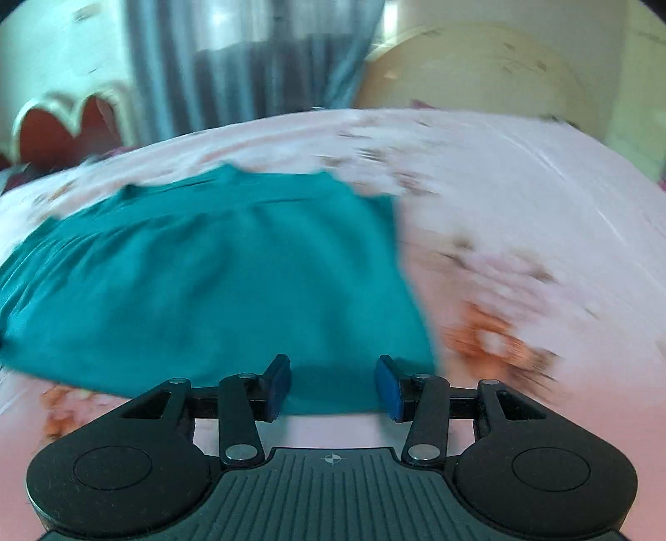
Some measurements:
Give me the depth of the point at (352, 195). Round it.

Approximately 29cm.

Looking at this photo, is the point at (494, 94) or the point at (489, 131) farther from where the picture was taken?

The point at (494, 94) is further away.

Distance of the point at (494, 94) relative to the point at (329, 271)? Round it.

Roughly 181cm in a straight line.

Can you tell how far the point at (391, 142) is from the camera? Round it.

Maybe 41cm.

